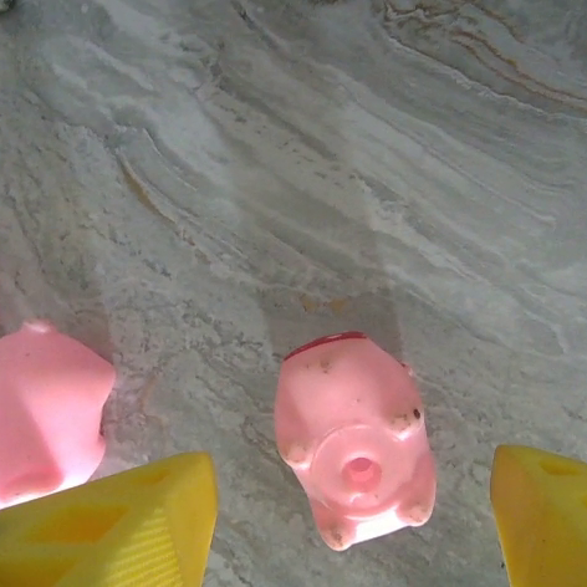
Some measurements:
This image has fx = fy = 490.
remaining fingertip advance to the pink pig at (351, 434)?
0.8 cm
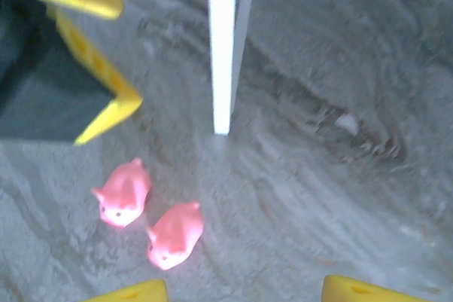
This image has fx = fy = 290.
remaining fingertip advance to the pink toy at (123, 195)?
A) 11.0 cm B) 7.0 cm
A
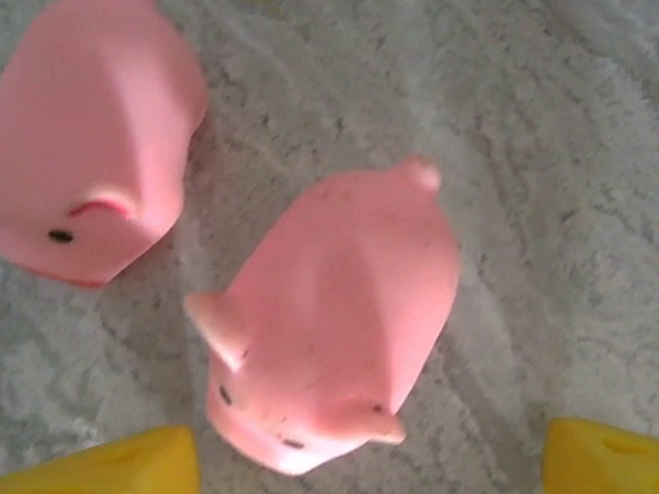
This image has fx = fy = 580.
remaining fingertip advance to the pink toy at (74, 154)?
0.9 cm
